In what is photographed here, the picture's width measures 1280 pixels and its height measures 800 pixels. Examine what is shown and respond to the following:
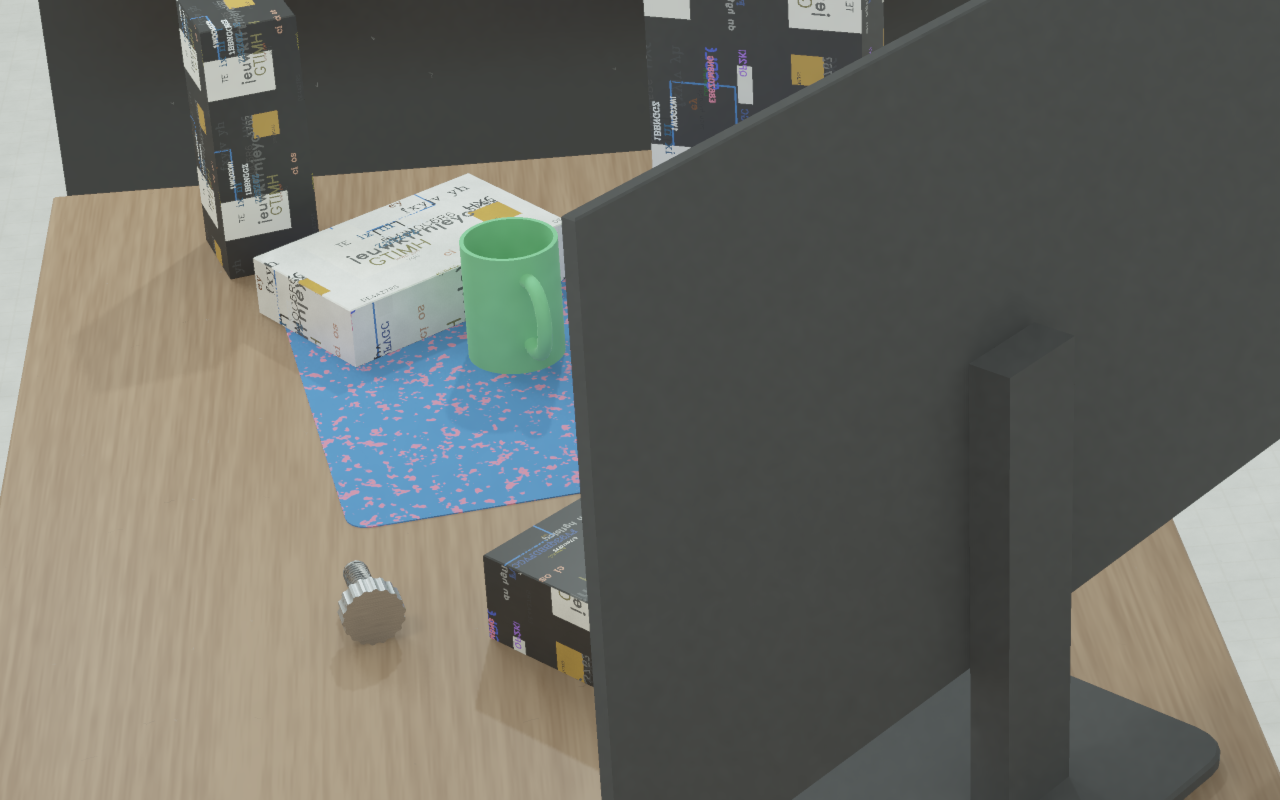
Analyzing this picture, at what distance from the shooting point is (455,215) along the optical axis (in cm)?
238.3

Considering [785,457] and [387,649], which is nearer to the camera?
[785,457]

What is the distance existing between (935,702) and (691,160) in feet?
1.75

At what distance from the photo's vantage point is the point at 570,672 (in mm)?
1938

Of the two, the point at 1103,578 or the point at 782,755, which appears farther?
the point at 1103,578

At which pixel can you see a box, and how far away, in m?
[384,270], 2.312 m

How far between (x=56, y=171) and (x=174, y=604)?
8.460 feet

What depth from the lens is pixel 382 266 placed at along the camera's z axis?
2.32 m

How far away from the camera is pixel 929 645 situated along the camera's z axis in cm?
171.5

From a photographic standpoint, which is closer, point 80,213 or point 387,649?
point 387,649

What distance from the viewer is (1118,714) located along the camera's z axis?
1862 mm

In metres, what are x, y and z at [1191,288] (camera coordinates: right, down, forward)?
(0.298, -0.060, 1.813)

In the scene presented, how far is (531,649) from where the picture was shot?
195.6cm

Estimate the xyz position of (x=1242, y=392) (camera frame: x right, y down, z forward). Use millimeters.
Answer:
(340, -4, 1892)

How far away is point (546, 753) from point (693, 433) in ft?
1.37

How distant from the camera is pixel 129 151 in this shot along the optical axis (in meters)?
2.71

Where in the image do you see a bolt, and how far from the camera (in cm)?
(369,606), 196.8 cm

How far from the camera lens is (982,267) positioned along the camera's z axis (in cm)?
164.9

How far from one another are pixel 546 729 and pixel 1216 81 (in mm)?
519
